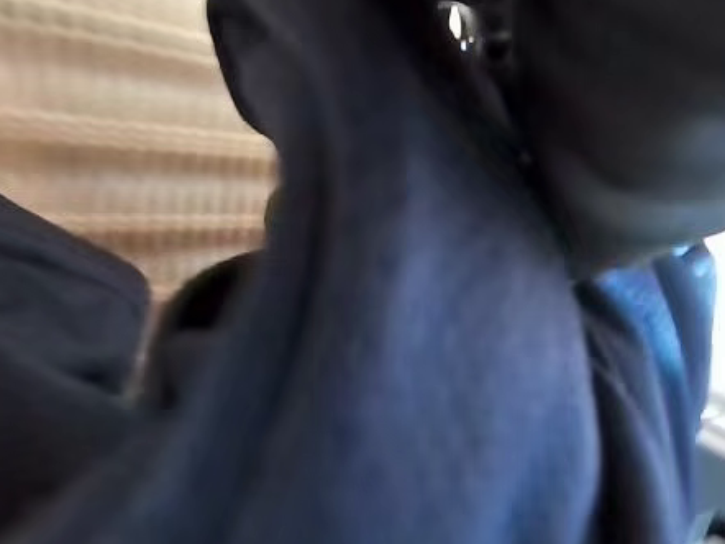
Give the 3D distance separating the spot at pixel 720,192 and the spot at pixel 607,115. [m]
Roughly 0.018 m
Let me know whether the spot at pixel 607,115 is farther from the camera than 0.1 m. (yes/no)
No
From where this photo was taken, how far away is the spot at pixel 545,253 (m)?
Roughly 0.071 m
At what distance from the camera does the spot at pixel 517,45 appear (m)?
Roughly 0.067 m
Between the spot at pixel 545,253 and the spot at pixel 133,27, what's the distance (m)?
Roughly 0.193 m
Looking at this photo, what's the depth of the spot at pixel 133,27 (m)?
Roughly 0.205 m
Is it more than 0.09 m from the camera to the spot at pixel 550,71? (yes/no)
No
